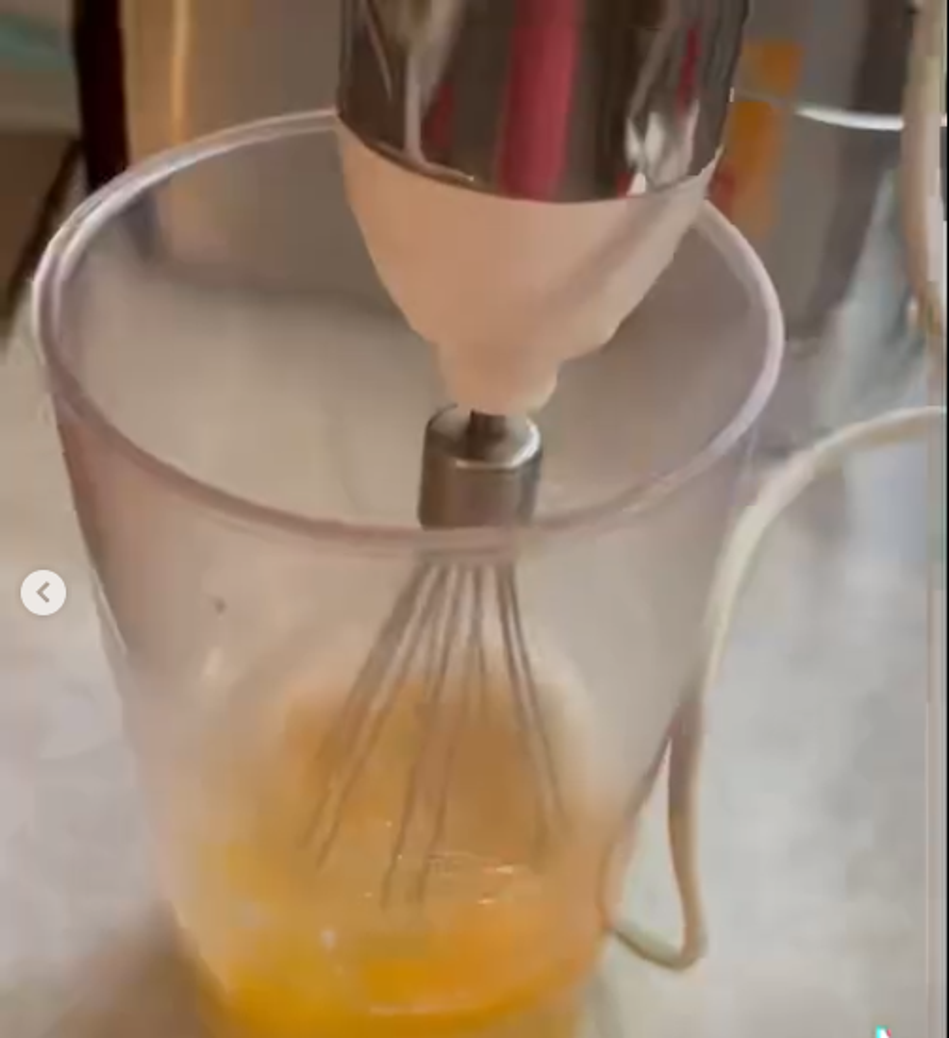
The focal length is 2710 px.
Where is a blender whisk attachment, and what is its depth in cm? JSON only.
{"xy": [453, 684], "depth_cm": 47.0}
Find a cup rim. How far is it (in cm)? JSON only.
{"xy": [340, 529], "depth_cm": 38.9}
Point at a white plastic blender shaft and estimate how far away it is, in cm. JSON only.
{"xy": [508, 270], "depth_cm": 37.4}
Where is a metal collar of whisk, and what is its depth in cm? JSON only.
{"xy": [480, 470], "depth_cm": 41.9}
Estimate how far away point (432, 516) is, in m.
0.425
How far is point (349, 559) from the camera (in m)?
0.398
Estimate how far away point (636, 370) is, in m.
0.470
